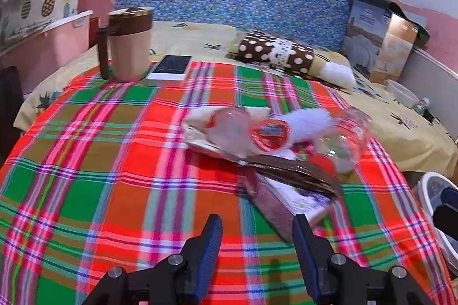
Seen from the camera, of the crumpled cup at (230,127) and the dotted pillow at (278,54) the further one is the dotted pillow.
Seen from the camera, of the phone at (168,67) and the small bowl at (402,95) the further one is the small bowl.
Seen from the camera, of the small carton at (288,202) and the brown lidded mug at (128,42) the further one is the brown lidded mug.
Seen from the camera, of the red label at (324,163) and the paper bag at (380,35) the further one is the paper bag.
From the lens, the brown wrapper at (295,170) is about 17.1cm away.
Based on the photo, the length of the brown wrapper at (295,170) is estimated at 8.4cm.
